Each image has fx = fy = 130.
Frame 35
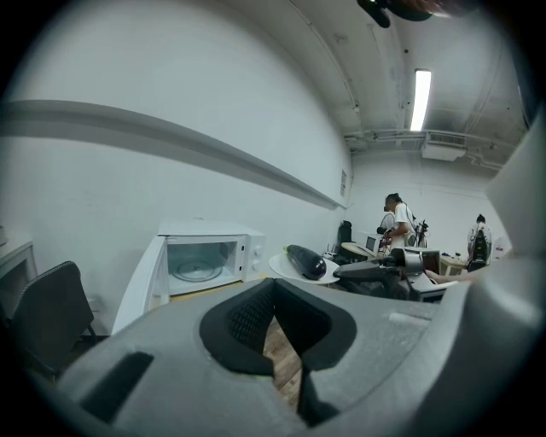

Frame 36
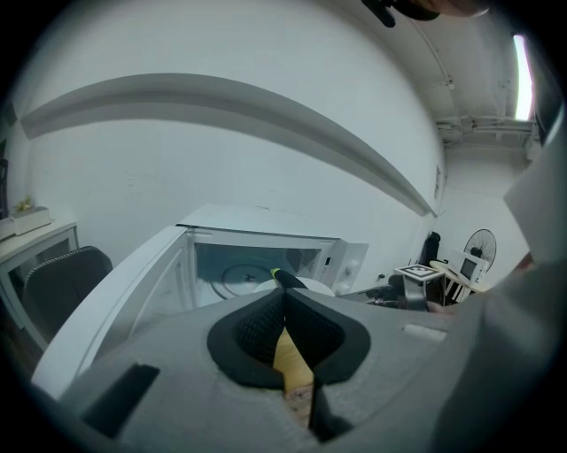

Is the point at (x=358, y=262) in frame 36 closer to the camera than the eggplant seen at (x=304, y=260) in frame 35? no
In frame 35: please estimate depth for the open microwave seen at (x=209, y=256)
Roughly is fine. roughly 68 cm
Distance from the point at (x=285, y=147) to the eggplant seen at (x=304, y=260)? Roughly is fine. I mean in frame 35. roughly 113 cm
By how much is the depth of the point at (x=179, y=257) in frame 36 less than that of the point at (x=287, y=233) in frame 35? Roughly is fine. 136 cm
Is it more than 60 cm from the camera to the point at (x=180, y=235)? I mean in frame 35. no
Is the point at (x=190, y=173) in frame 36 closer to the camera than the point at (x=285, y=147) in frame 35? yes
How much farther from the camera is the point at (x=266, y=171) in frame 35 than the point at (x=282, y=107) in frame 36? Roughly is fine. 67 cm
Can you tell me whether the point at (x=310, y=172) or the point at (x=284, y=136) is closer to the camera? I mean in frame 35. the point at (x=284, y=136)
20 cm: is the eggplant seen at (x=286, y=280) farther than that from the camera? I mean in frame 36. yes
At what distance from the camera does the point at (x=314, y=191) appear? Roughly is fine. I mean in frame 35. roughly 176 cm
